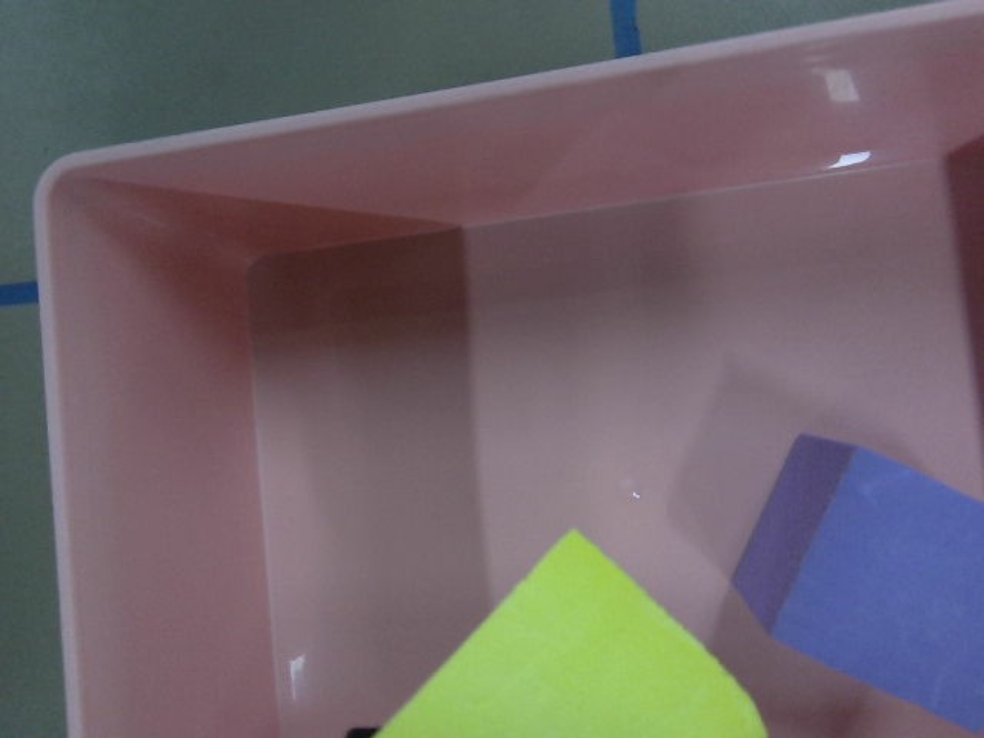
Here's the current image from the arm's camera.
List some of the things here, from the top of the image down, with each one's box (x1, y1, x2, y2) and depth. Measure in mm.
- pink plastic bin: [37, 0, 984, 738]; 291 mm
- blue block: [733, 435, 984, 732]; 192 mm

